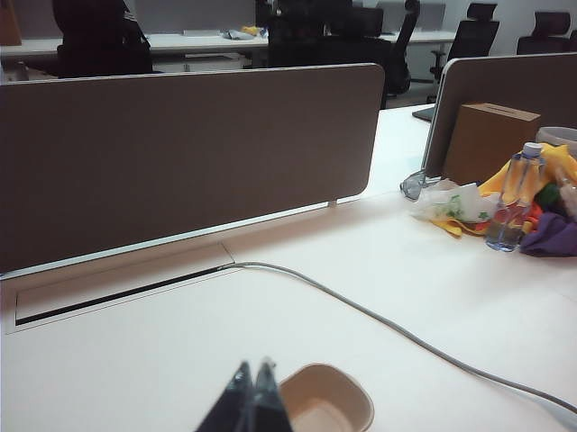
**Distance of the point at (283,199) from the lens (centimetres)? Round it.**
I'd say 95 centimetres.

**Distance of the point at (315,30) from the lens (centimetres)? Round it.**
Its depth is about 310 centimetres.

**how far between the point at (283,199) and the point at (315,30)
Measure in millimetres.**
About 2557 millimetres apart.

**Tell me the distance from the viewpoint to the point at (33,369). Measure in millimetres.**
574 millimetres, roughly.

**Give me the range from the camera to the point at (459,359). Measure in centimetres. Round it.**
I'd say 63 centimetres.

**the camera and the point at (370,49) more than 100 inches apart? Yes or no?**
yes

